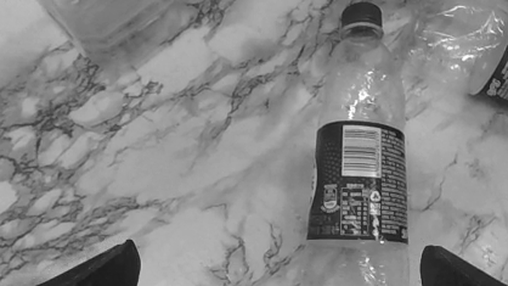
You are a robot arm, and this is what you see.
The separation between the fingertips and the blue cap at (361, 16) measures 10 in.
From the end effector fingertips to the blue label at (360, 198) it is 6 in.
